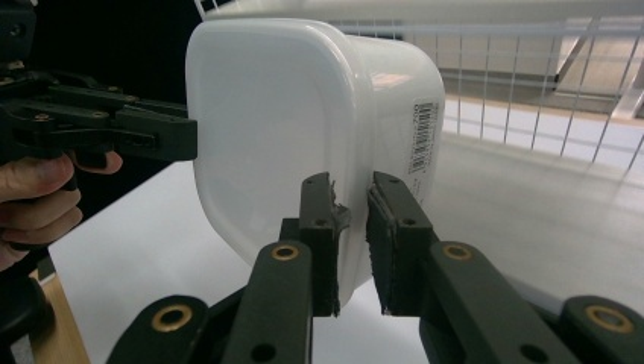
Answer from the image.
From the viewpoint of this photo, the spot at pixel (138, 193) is 0.489 m away.
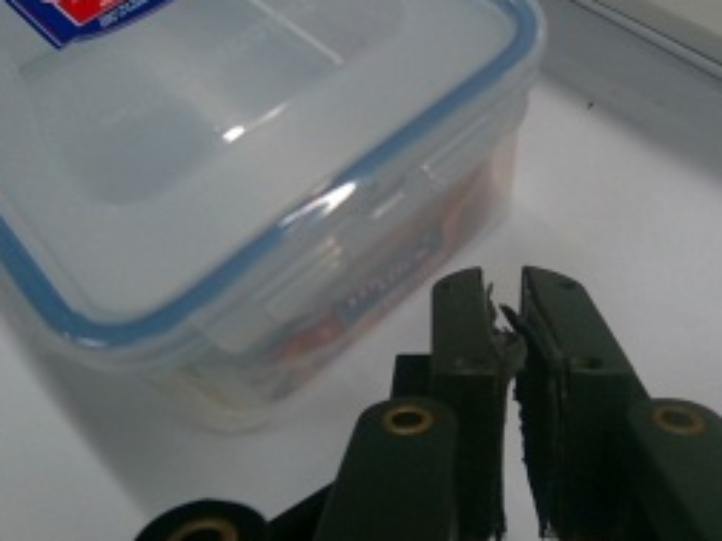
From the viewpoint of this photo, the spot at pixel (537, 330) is 0.087 m away.
